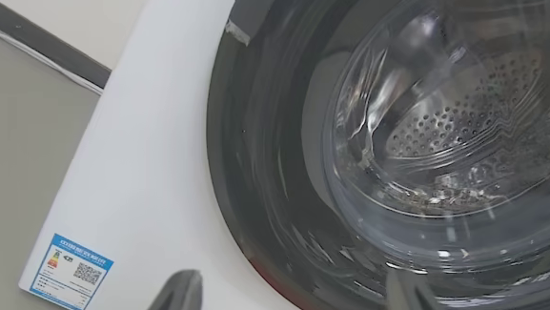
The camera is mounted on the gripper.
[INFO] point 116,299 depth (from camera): 62 cm.
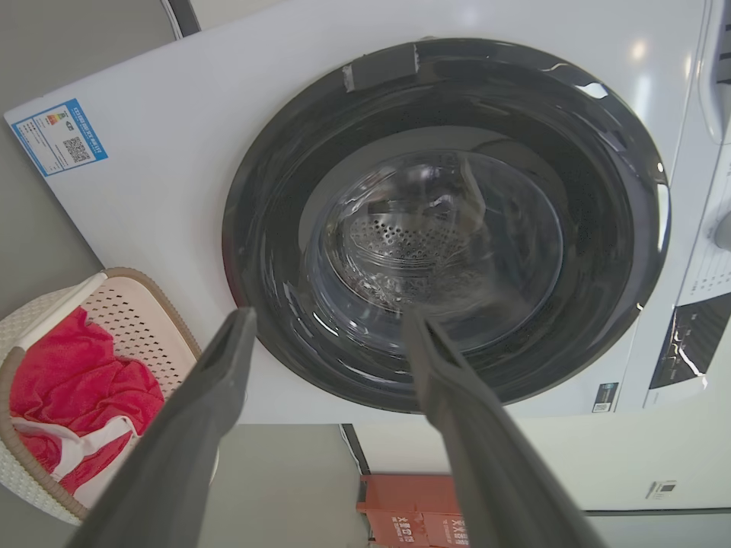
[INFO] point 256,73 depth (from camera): 40 cm.
